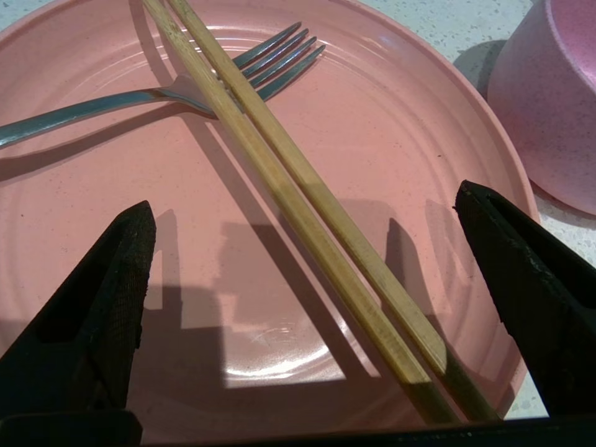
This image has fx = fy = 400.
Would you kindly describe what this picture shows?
A pink plate with a metal fork and a pair of wooden chopsticks lying across it sits on a pale speckled surface beside a pink container, with dark gripper fingers at the left and right edges.
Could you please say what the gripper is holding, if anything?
It doesn't appear to be holding anything.
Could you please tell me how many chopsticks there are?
Two chopsticks.
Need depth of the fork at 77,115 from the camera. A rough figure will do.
It's 13 cm away.
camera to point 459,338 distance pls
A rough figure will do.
14 cm.
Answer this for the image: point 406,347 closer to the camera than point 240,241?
yes
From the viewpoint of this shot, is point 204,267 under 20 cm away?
yes
